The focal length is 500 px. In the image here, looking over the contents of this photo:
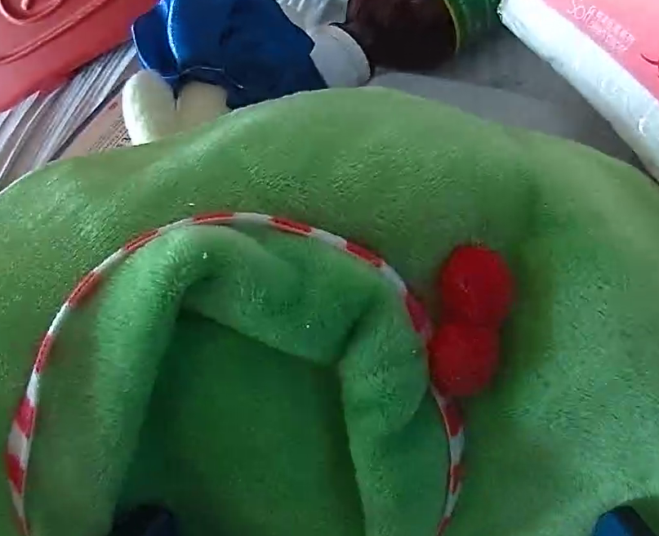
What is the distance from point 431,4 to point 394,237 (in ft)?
0.404

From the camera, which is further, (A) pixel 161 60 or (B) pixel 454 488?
(A) pixel 161 60

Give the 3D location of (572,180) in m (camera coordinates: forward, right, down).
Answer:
(0.085, 0.045, -0.018)

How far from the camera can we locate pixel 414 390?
74 millimetres

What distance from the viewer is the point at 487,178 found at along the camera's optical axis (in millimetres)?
84

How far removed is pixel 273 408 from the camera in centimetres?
7.9

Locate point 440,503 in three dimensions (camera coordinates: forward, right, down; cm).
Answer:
(7.7, 1.9, 4.0)

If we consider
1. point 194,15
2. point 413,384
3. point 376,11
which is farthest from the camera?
point 376,11

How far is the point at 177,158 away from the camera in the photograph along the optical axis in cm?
8.7

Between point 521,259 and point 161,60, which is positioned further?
point 161,60

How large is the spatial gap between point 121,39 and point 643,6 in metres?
0.312

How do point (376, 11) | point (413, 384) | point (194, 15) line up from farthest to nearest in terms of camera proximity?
point (376, 11)
point (194, 15)
point (413, 384)

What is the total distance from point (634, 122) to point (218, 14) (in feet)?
0.376

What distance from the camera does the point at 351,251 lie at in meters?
0.077

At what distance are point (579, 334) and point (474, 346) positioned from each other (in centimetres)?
2.0

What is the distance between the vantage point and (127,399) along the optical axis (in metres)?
0.074

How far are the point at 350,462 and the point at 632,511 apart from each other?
2.17 inches

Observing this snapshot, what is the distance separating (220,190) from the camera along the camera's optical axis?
0.082 metres

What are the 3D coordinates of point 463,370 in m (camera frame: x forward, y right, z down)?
(0.075, 0.021, 0.016)

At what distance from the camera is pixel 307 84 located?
0.153 m

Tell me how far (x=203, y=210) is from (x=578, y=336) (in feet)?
0.217

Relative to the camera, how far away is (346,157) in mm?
83

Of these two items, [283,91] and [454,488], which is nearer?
[454,488]
